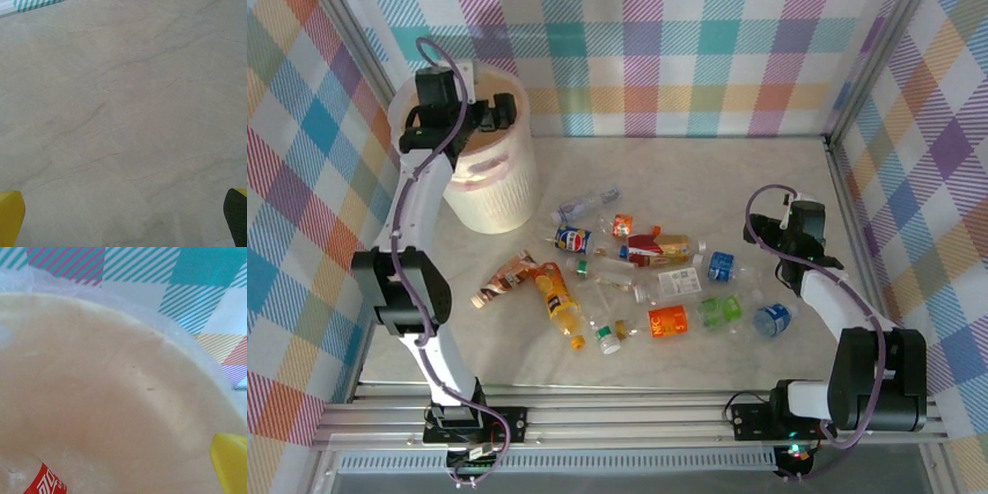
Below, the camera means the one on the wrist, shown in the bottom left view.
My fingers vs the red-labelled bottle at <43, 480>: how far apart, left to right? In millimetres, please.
I'd say 67 mm to the left.
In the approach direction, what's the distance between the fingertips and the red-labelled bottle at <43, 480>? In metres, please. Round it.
Looks like 0.09 m.
